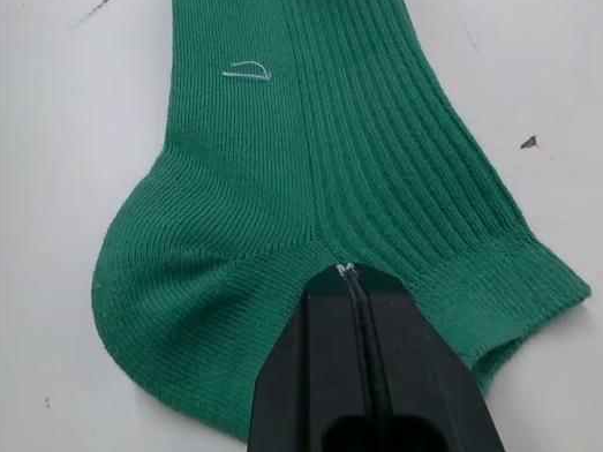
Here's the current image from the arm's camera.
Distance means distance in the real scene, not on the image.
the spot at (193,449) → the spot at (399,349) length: 57 mm
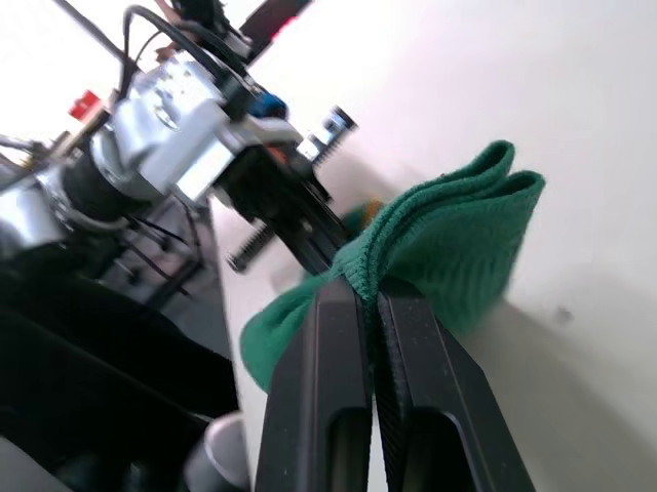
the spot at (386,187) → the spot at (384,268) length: 206 mm
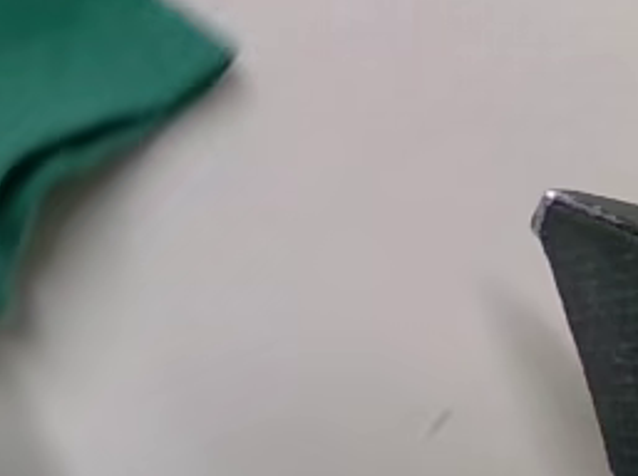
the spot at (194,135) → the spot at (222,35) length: 21 mm
